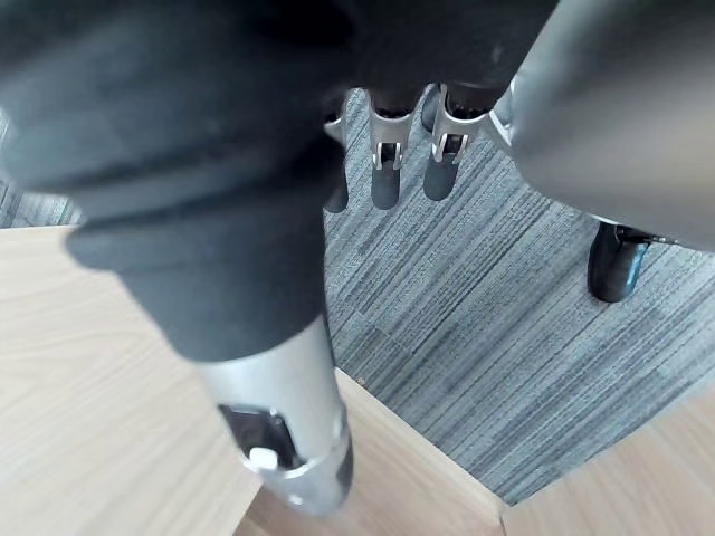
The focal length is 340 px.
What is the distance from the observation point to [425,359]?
61.9 cm

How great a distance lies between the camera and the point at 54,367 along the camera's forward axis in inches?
12.34

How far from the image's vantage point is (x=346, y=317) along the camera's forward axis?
62.9cm

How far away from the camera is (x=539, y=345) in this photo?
0.575m

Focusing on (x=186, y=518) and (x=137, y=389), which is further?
(x=137, y=389)

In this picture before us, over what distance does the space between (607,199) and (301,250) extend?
12.1cm

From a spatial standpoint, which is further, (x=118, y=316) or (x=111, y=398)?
(x=118, y=316)

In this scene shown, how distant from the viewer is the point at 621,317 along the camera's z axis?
54.2 centimetres

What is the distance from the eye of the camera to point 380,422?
2.009 ft

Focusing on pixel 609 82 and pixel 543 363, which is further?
pixel 543 363

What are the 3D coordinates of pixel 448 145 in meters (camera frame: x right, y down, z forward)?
(0.044, -0.058, 0.144)

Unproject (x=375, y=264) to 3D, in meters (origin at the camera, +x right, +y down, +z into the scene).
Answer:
(0.052, -0.030, 0.596)

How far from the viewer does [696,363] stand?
0.533 meters

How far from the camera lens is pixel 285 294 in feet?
0.173

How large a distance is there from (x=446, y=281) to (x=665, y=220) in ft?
1.558

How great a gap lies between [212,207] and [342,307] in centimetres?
58.7

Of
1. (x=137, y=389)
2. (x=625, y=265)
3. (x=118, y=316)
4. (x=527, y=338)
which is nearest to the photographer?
(x=137, y=389)

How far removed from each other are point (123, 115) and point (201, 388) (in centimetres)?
41.5

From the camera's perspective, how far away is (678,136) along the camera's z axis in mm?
87

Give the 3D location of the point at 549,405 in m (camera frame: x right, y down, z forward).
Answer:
(0.356, 0.220, 0.593)

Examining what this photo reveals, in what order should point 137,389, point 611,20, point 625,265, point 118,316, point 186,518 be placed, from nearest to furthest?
1. point 611,20
2. point 186,518
3. point 137,389
4. point 118,316
5. point 625,265

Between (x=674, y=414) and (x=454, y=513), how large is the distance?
0.394 m

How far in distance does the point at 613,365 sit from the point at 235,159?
0.708m
